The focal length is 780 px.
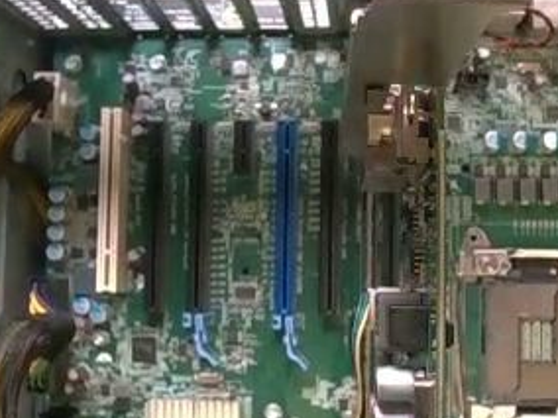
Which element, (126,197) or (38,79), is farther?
(126,197)

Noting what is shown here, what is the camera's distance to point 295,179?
364 mm

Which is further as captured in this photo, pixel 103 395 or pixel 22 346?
pixel 103 395

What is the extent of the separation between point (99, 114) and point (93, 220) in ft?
0.170

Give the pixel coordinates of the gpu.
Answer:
(401,322)

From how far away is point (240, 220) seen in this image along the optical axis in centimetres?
36.8

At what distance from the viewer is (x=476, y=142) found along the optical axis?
0.359 metres

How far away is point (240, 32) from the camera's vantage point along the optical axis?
37.4 centimetres

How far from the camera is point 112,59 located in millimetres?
384

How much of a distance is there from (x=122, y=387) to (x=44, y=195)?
0.326 feet

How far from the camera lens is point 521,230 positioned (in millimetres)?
353

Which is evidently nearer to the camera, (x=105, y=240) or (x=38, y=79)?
(x=38, y=79)

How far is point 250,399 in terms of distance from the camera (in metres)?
0.359

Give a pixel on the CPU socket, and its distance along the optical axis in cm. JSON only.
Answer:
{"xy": [541, 340], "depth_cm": 34.7}

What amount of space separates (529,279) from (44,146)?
238 millimetres

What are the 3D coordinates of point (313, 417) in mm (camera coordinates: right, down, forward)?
(16, 97, 356)

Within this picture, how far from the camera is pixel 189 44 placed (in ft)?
1.249

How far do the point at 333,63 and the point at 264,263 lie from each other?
0.101 metres

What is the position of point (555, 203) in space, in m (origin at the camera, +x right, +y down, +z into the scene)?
(0.128, -0.003, 0.352)
